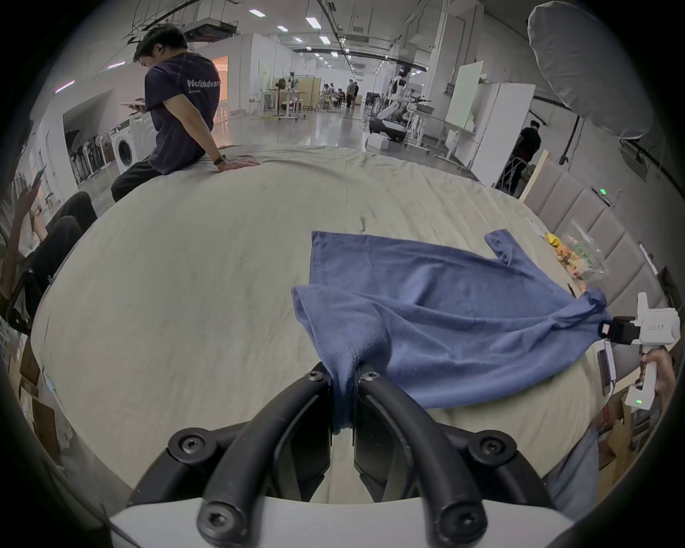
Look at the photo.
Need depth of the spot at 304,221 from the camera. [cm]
39.4 centimeters
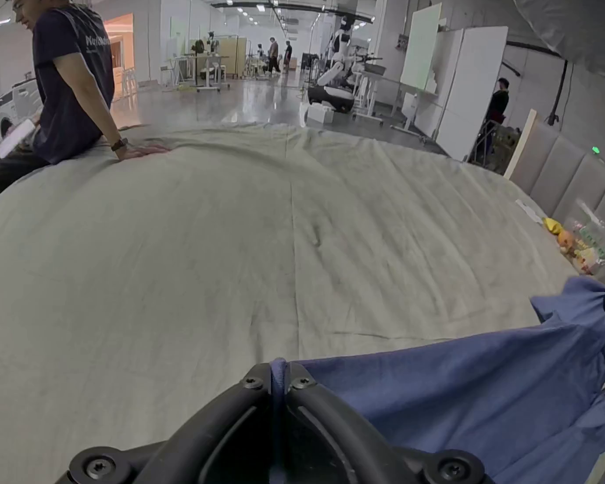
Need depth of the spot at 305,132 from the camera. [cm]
76.1 centimeters
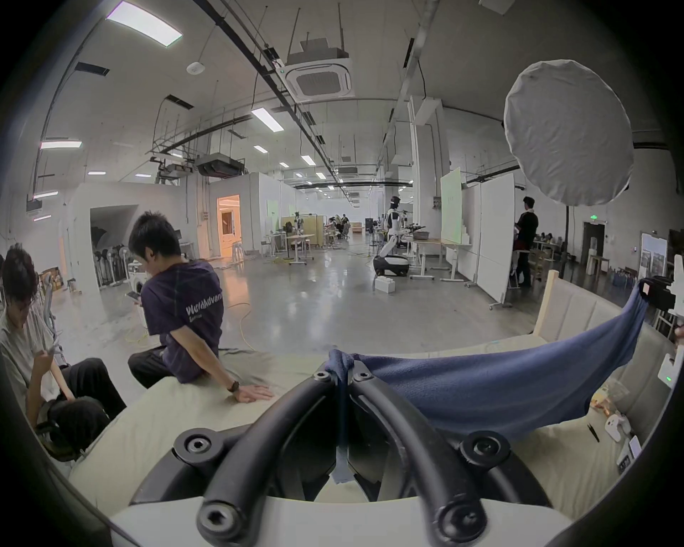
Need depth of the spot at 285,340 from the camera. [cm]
190.1 centimeters
